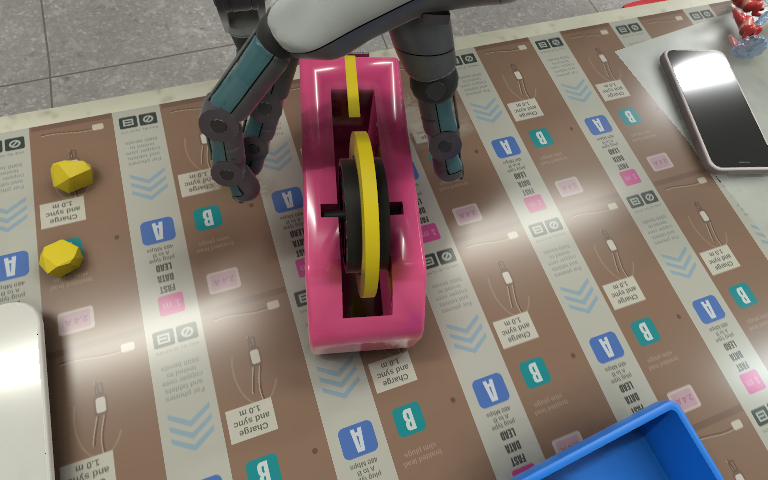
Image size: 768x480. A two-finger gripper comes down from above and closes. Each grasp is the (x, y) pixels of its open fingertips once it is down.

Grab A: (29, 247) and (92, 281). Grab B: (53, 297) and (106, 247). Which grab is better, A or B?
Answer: A

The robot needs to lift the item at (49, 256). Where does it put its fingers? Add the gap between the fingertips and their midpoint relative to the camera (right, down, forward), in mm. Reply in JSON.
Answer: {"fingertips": [[37, 286], [87, 235]], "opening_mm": 49, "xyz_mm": [-241, 15, 340]}

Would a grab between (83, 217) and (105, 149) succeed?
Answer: No

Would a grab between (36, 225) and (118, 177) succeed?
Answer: No

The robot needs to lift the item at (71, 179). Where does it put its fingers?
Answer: [[63, 218], [87, 143]]

